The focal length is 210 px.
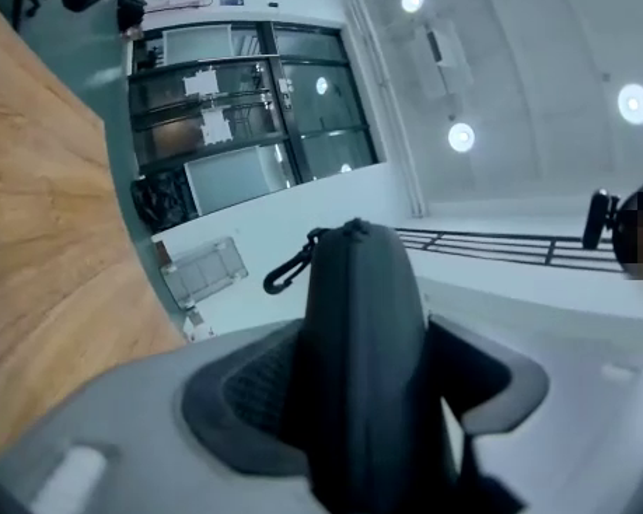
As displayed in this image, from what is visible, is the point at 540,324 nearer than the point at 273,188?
Yes

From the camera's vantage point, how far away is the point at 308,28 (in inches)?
109.86

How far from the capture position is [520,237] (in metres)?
1.74

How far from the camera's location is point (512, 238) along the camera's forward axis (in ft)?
5.90

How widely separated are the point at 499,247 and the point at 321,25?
5.01 m

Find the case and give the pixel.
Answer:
[362,352]

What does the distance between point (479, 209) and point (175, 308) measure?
4.87m

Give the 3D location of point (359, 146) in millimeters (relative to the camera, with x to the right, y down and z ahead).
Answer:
(712, -2230, 3840)

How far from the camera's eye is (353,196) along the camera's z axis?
140.58 inches

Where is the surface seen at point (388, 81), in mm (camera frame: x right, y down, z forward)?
(1167, -3335, 3044)

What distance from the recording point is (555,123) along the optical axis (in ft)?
5.03

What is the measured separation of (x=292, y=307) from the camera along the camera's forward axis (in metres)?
3.40

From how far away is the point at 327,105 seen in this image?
134.55 inches

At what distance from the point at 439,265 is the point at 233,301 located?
268.7cm

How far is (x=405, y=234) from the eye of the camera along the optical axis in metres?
3.06

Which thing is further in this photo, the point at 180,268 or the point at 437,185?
the point at 437,185

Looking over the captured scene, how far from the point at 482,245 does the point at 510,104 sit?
257.2 cm

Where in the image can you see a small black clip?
(285, 269)
